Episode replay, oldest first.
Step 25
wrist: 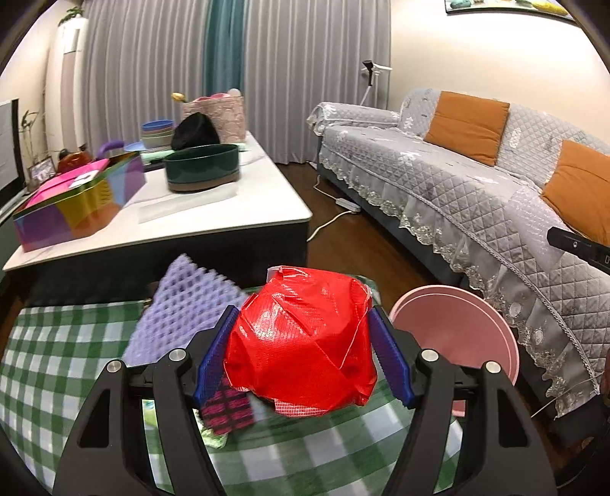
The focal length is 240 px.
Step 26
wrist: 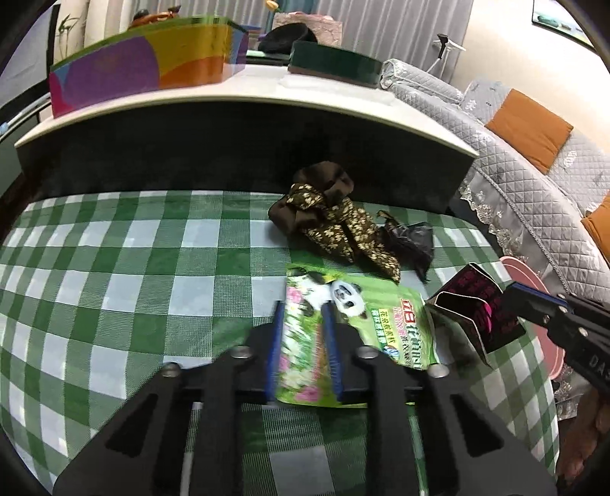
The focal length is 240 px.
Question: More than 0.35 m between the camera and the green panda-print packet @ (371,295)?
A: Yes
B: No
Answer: B

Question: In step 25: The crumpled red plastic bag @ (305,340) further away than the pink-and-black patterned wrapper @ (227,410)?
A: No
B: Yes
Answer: A

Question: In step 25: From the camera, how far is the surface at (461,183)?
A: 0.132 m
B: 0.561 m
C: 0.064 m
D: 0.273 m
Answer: B

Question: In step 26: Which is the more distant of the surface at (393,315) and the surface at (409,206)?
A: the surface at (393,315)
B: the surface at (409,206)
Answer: B

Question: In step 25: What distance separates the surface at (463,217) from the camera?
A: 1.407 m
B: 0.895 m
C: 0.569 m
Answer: C

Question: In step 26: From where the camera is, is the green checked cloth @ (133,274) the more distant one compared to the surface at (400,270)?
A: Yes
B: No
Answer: B

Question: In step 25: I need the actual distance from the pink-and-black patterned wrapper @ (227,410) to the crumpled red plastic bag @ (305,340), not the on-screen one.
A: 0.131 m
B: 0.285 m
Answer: A

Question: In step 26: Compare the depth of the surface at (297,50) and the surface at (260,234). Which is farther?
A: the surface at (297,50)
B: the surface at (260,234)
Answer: A

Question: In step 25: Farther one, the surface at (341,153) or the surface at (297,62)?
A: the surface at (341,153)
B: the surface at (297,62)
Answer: B

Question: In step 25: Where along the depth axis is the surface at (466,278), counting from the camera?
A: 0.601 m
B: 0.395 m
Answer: A

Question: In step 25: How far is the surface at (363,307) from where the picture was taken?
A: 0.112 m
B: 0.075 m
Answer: A

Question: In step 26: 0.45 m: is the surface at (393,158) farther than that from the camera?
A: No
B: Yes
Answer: A

